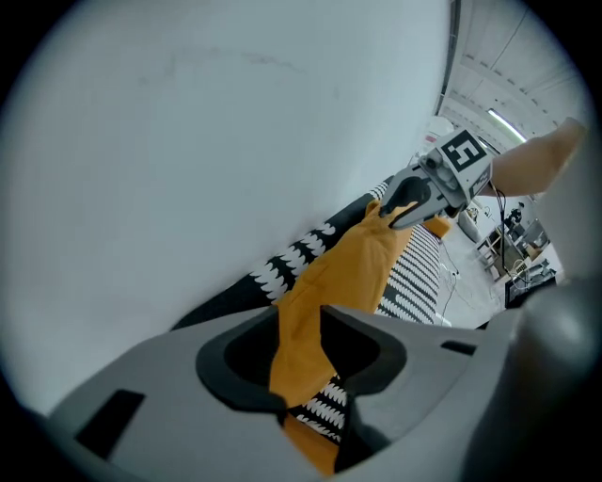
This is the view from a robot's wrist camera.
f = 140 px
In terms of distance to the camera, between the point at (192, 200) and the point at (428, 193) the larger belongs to the point at (428, 193).
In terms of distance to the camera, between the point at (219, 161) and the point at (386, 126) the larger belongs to the point at (386, 126).
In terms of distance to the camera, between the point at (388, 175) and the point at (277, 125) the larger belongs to the point at (388, 175).
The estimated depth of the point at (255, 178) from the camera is 160 mm.
